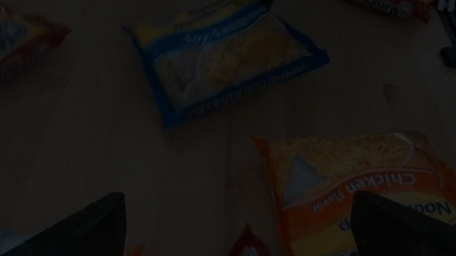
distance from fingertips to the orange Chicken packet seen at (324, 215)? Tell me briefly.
I'd put it at 0.155 m.
